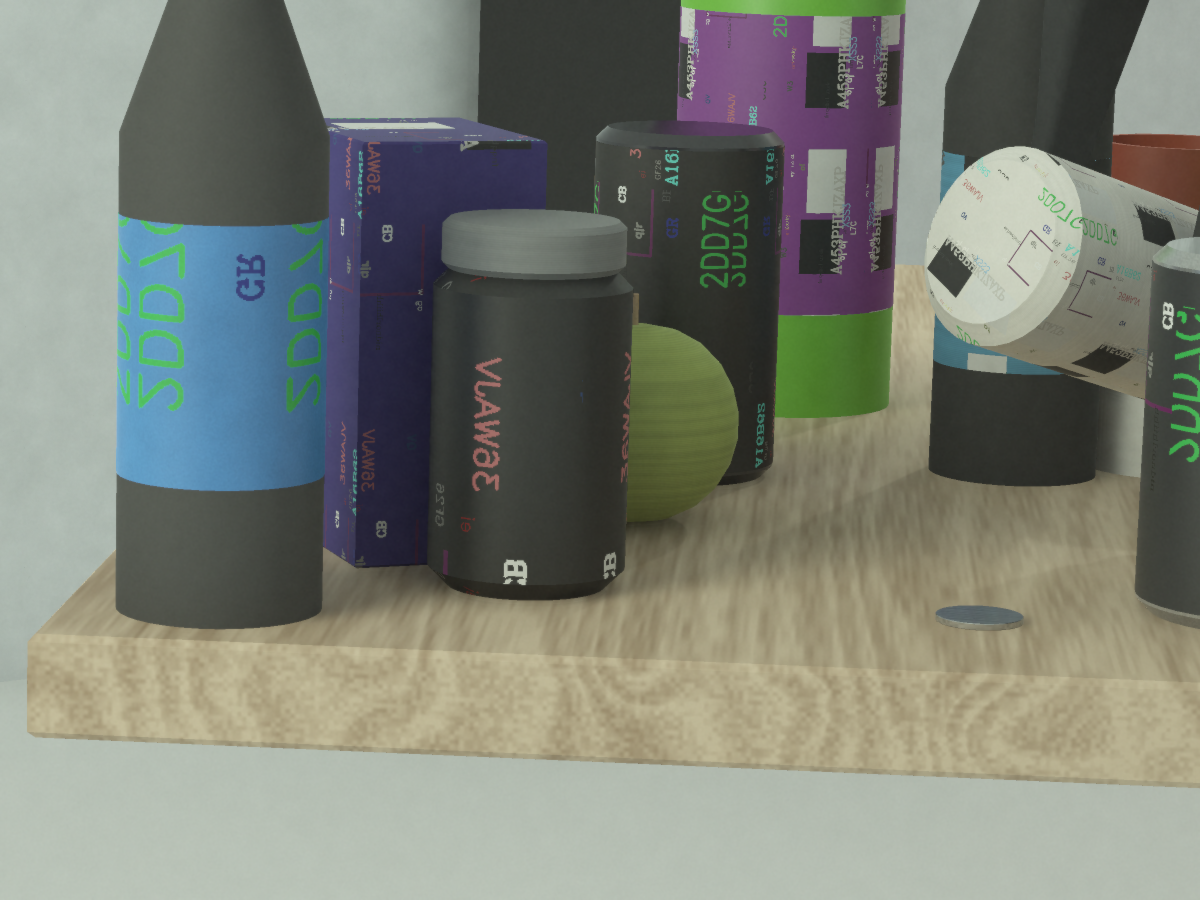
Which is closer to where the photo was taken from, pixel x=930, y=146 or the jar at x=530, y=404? The jar at x=530, y=404 sits closer.
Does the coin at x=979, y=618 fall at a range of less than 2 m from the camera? Yes.
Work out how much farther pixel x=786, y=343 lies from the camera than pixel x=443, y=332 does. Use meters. Pixel x=786, y=343 is 0.345 m farther back.
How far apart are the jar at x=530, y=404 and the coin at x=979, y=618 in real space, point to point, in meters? They're about 0.146 m apart.
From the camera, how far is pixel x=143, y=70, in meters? I'd say 1.083 m.
